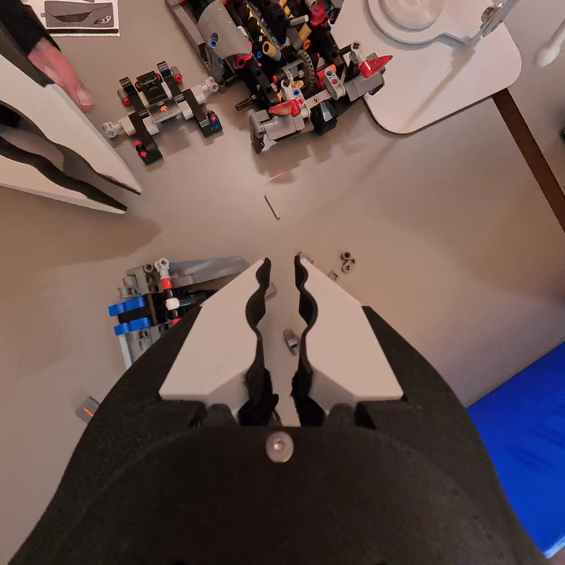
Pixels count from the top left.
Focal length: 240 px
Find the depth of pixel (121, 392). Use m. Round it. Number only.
0.06

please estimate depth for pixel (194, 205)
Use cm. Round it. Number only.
21

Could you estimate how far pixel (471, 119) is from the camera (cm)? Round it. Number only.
23

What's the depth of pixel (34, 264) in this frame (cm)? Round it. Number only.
20

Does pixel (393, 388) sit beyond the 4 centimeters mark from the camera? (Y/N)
Y.

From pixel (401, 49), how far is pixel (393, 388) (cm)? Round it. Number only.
31

